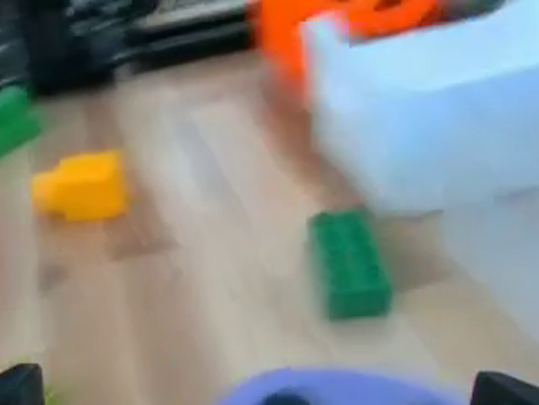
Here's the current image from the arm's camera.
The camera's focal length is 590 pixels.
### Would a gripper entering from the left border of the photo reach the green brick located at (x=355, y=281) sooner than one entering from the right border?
No

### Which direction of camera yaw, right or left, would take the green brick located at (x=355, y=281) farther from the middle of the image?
Left

